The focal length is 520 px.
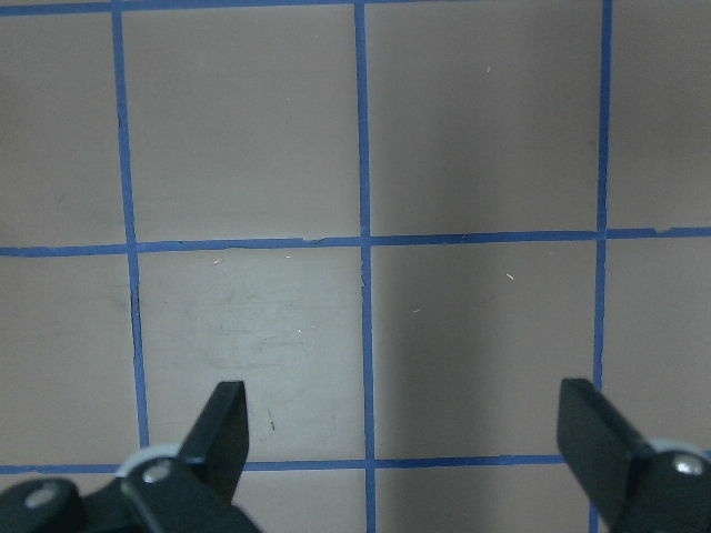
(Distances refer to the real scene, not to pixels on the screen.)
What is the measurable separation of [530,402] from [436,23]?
39.5 centimetres

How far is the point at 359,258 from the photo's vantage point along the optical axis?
52.9cm

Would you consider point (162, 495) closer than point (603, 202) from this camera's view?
Yes

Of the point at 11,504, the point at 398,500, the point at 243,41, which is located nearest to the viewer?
the point at 11,504

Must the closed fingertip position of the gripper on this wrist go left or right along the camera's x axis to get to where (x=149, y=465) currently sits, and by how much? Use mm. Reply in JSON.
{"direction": "left", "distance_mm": 53}

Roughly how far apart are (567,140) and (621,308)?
7.09 inches

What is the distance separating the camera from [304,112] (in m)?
0.515

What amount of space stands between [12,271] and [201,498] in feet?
1.820

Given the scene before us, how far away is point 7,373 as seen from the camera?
0.542 metres

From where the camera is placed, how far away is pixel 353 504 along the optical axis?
1.820ft

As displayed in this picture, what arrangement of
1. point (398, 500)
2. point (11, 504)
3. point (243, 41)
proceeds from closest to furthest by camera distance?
1. point (11, 504)
2. point (243, 41)
3. point (398, 500)

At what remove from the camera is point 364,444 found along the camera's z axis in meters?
0.548

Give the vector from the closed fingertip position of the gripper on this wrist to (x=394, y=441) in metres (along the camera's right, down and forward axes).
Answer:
(0.021, 0.148, 0.388)

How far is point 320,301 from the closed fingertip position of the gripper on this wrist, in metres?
0.379

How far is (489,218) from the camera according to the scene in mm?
524

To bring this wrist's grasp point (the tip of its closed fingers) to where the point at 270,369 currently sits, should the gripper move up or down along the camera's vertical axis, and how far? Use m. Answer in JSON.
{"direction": "down", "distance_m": 0.070}

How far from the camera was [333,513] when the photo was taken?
55.6cm

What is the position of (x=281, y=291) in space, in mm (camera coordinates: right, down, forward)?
(-85, 27, 533)

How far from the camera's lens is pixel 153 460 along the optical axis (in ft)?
0.335

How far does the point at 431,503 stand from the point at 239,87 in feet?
1.556

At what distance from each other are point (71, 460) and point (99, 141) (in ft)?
1.105

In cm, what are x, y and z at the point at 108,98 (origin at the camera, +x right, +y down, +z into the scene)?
(-25.4, -16.5, 51.4)

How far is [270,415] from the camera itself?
0.546 meters

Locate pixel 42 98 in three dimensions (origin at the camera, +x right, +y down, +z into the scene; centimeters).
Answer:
(-32.0, -16.6, 51.4)

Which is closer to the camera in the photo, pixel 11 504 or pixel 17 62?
pixel 11 504

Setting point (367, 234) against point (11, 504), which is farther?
point (367, 234)

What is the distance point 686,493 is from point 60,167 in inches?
22.81
